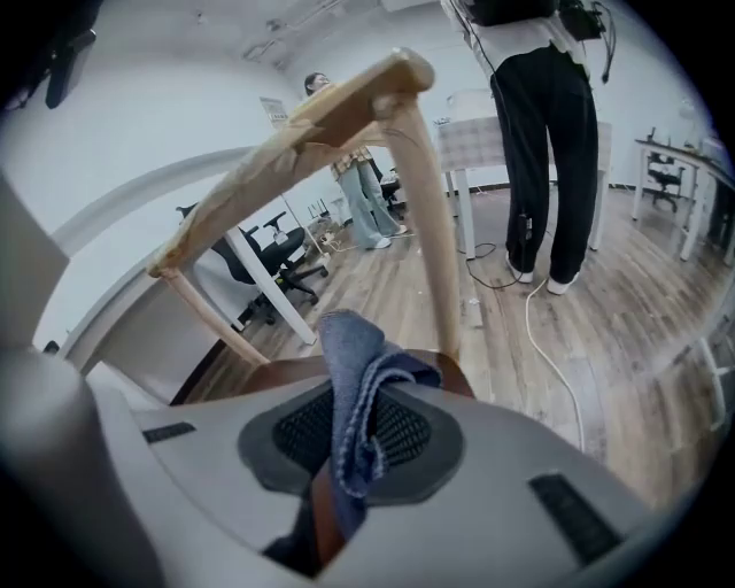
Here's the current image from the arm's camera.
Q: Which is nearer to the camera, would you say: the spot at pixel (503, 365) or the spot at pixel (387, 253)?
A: the spot at pixel (503, 365)
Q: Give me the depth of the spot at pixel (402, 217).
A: approx. 204.1 cm
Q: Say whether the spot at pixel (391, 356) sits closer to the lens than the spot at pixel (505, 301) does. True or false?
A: true
